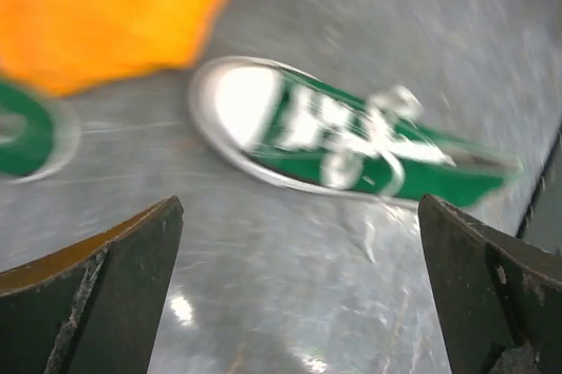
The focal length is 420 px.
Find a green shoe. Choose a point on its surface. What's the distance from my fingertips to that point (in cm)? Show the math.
Where the fingertips would meet: pixel (299, 206), depth ≈ 14.9 cm
Green shoe: pixel (305, 136), depth ≈ 32.9 cm
Ahead = object depth - fingertip depth = 32.9 - 14.9 = 18.0 cm
Right of the fingertips ≈ 0.3 cm
Down from the fingertips ≈ -3.3 cm
Straight-line distance = √(ahead² + right² + down²) = √(18.0² + 0.3² + (-3.3)²) = 18.3 cm
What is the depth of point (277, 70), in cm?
33.6
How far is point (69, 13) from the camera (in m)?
0.300
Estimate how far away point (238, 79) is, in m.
0.335
